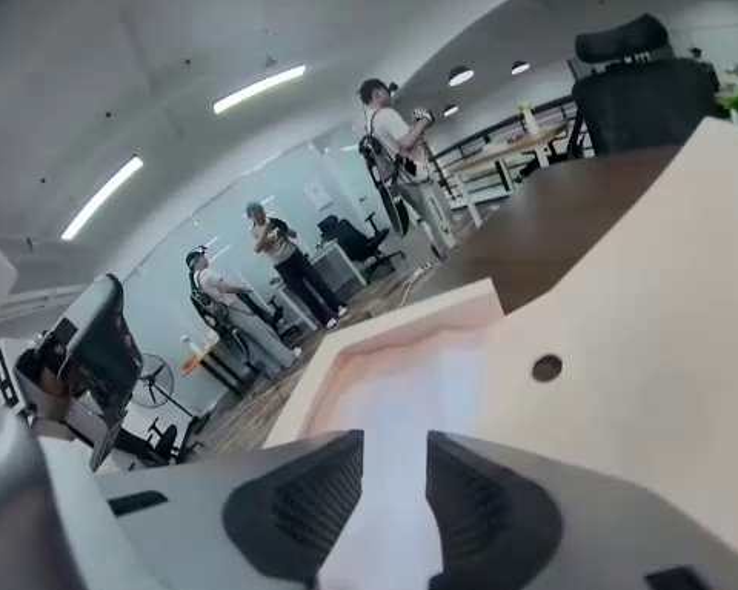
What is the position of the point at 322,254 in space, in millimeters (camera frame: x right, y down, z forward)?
(-582, -507, 2876)

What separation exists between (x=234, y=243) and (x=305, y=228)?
1.111 metres

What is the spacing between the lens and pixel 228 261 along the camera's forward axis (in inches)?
129.20

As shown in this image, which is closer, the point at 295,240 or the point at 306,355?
the point at 306,355

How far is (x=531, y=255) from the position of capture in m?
0.300

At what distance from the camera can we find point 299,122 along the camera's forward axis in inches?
137.03

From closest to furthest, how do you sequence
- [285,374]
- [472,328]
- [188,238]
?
[472,328] → [285,374] → [188,238]

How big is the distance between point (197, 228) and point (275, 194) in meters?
1.282

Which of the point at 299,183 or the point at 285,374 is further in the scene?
the point at 299,183

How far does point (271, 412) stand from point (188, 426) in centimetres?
239.8

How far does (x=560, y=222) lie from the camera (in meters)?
0.322

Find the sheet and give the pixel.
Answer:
(412, 372)

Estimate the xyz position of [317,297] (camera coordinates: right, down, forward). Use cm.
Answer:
(-61.9, 2.4, 278.5)

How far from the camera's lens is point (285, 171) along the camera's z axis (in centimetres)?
351.0

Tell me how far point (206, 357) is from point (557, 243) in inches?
154.68

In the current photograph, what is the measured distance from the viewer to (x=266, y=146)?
10.974 ft

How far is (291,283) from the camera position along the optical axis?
2.622m

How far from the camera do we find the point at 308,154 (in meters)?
3.627
